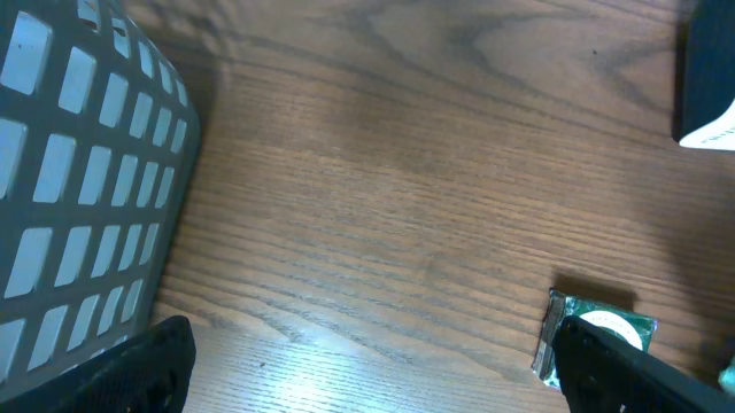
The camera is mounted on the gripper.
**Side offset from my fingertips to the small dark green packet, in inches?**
6.9 in right

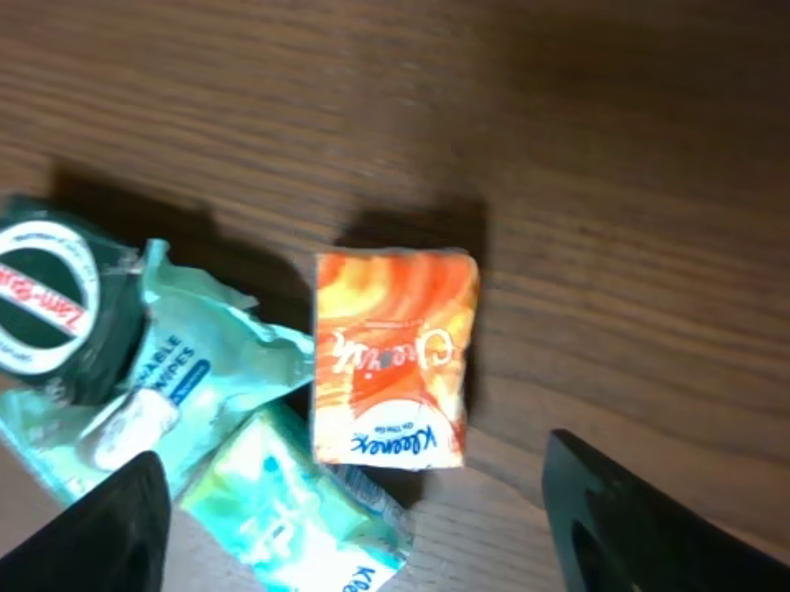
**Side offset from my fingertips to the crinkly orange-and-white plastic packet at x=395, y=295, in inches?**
0.7 in right

